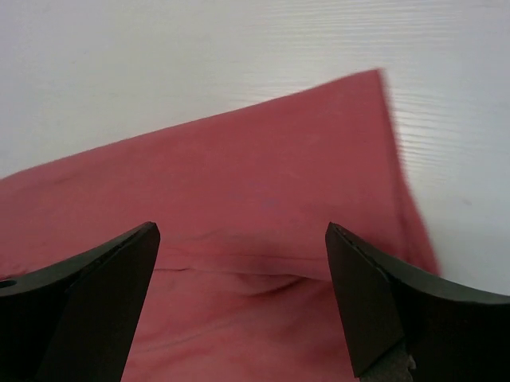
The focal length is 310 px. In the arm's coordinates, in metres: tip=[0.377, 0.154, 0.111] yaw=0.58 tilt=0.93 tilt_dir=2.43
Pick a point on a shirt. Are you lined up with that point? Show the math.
Shirt: pixel (263, 206)
Spot straight below the gripper: (289, 216)
Error right in the picture ≈ -0.020 m
Error up in the picture ≈ 0.007 m
Picture right, in the arm's axes = (cos(yaw), sin(yaw)) = (cos(0.58), sin(0.58)) = (0.836, 0.548)
Picture up, in the arm's axes = (-sin(yaw), cos(yaw)) = (-0.548, 0.836)
Move = error right × picture right + error up × picture up = -0.020 × (0.836, 0.548) + 0.007 × (-0.548, 0.836) = (-0.021, -0.005) m
Target = tip + move = (0.377, 0.154) + (-0.021, -0.005) = (0.356, 0.149) m
Distance to move = √((-0.021)² + (-0.005)²) = 0.022 m
Lined up (within 0.02 m)? 0.022 ≥ 0.02, so no
